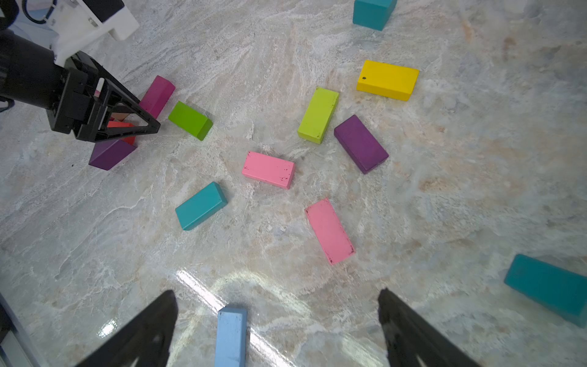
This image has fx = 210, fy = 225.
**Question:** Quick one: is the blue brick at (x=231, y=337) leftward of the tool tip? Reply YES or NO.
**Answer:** YES

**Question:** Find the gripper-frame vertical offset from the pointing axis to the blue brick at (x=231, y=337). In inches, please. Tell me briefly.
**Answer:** Move the gripper 5.5 inches down.

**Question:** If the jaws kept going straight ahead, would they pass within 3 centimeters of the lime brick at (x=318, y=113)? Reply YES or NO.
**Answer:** NO

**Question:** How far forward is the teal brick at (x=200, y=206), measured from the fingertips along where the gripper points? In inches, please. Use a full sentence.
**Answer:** The axial distance from the jaws to the teal brick at (x=200, y=206) is 6.0 inches.

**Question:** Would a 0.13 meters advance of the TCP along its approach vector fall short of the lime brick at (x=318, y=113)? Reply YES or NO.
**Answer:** YES

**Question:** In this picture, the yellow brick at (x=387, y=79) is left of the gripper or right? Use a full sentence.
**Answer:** In the photo, the yellow brick at (x=387, y=79) is found to the right of the gripper.

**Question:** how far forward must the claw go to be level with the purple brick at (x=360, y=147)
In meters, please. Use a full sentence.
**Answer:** The forward distance from the fingertips along the gripper's axis to the purple brick at (x=360, y=147) is 0.160 meters.

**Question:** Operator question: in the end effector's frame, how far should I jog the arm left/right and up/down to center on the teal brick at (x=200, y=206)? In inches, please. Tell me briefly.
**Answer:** You'd move 3.9 inches left and 1.9 inches down.

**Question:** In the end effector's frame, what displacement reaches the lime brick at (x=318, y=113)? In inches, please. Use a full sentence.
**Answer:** Move the gripper 1.7 inches right, 1.9 inches up and 7.7 inches forward.

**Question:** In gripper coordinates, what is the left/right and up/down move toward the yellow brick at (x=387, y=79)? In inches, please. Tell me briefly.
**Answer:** The gripper should go 4.8 inches right and 3.3 inches up.

